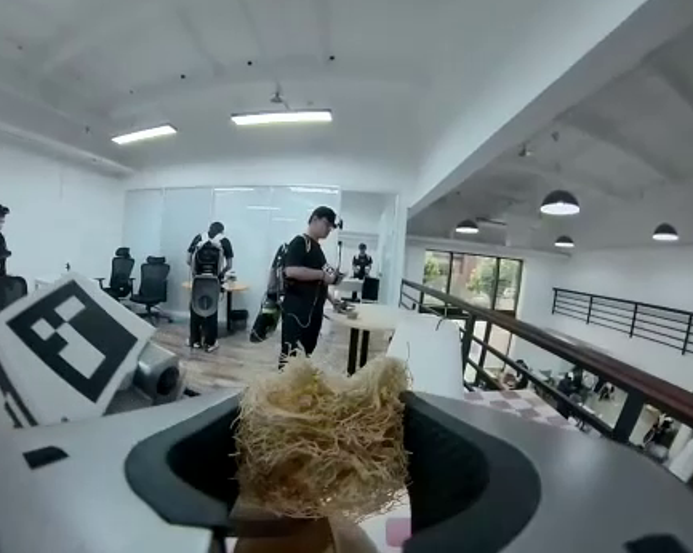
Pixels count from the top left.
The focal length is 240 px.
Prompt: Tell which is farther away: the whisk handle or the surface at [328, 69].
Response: whisk handle not found

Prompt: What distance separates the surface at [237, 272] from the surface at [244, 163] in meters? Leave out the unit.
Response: 1.8

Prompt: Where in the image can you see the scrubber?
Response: [322, 456]

